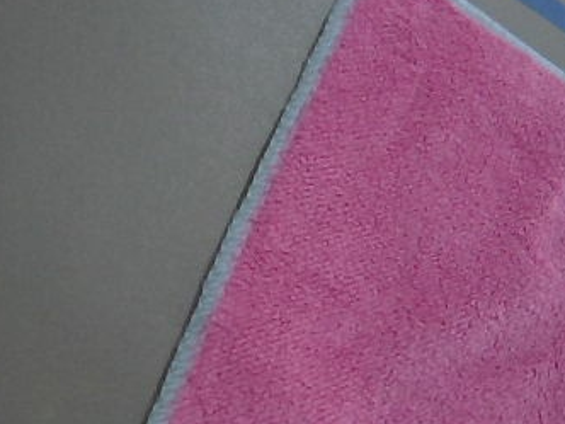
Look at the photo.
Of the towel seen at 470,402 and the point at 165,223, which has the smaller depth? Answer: point at 165,223
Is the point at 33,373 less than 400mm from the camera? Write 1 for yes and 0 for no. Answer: 1
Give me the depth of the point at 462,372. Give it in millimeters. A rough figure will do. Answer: 245
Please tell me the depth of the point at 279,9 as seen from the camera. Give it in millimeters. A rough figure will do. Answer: 241
